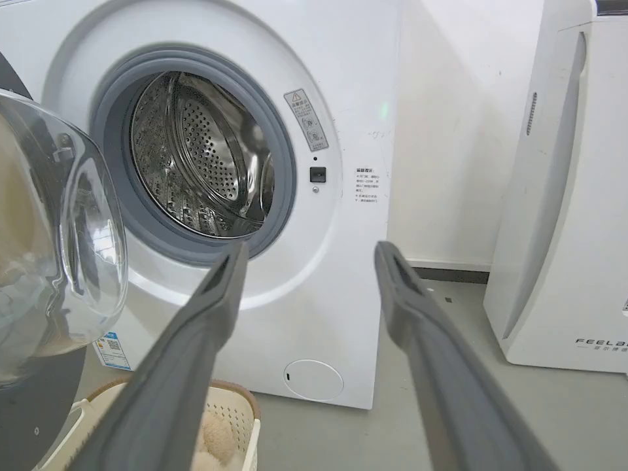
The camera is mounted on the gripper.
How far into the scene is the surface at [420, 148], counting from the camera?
88.9cm
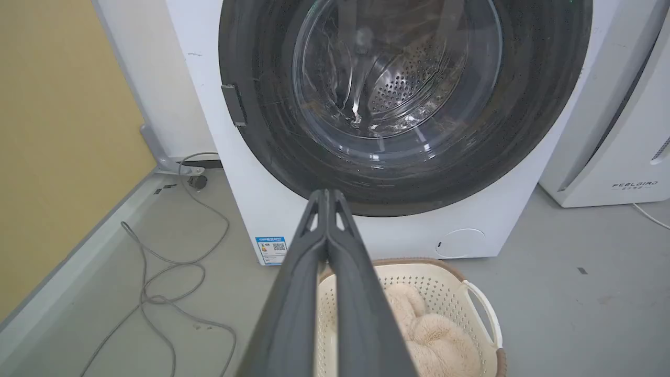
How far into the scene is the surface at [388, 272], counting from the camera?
52.1cm
